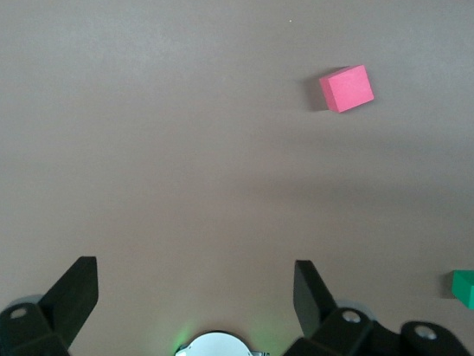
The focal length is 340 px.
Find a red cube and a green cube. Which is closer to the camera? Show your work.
Red cube: pixel (347, 89), depth ≈ 53.8 cm
Green cube: pixel (472, 288), depth ≈ 60.8 cm
Comparison: 53.8 < 60.8
Closer: red cube
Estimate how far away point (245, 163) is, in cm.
63.5
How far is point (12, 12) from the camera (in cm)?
60.4
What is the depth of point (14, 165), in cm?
66.4
